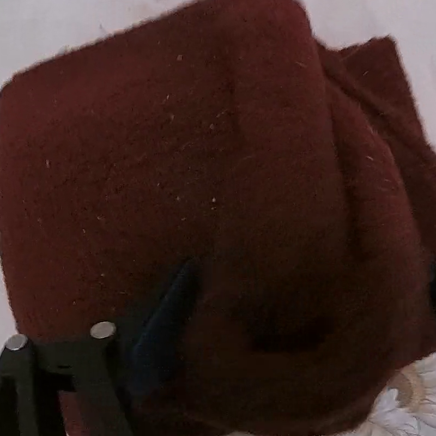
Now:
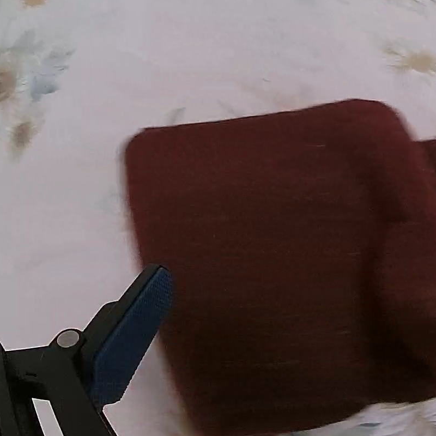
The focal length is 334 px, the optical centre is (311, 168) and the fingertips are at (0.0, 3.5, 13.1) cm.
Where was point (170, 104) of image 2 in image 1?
[60, 45]
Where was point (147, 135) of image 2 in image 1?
[17, 80]
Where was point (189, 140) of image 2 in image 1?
[50, 74]
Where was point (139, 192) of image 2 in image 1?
[1, 146]
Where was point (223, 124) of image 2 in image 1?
[87, 48]
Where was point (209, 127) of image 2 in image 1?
[72, 55]
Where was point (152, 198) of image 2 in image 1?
[9, 149]
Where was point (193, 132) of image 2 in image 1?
[56, 65]
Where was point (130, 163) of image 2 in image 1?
out of view
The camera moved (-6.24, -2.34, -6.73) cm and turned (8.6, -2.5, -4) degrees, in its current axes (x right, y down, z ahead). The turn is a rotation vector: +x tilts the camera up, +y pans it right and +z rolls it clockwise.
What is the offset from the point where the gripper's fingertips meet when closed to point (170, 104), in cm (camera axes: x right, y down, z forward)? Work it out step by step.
In image 1: (60, 45)
Lens distortion: too large to triangulate
Depth ≈ 29.6 cm
Right of the camera ≈ -13.4 cm
Down from the camera ≈ -6.1 cm
Offset = (right, down, depth) - fingertips = (-13.4, -6.1, 29.6) - (0.0, 3.5, 13.1) = (-13.4, -9.6, 16.5) cm
Is that point where the fingertips would close? no
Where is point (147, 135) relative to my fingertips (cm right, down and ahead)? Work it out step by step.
In image 1: (17, 80)
Lens distortion: too large to triangulate
Depth ≈ 24.2 cm
Right of the camera ≈ -13.0 cm
Down from the camera ≈ -2.5 cm
Offset = (right, down, depth) - fingertips = (-13.0, -2.5, 24.2) - (0.0, 3.5, 13.1) = (-13.0, -6.0, 11.1) cm
Is that point where the fingertips would close? no
